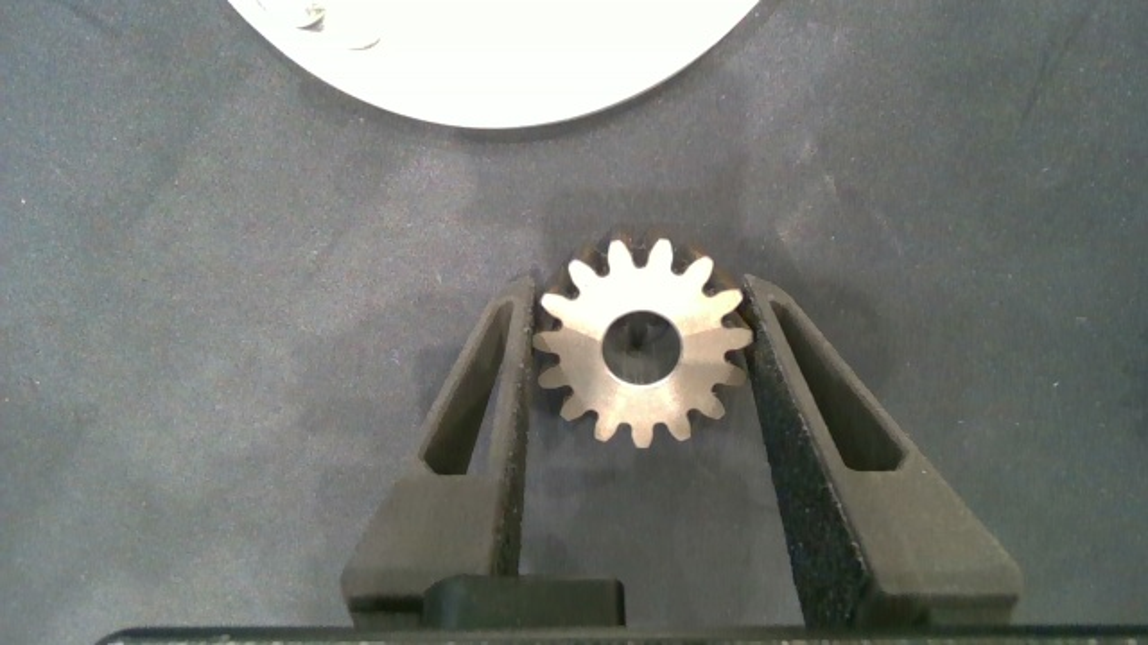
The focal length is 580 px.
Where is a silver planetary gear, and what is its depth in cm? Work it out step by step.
Location: (659, 294)
Endpoints: (628, 423), (659, 241)
Size in pixels = √((659 − 628)² + (423 − 241)²) = 185 px
Physical size ≈ 3.8 cm
Distance from the camera = focal length × physical size / size in pixels = 580 × 3.8 / 185 = 11.9 cm
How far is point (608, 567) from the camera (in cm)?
15.4
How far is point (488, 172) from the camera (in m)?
0.126
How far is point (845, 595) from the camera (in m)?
0.069
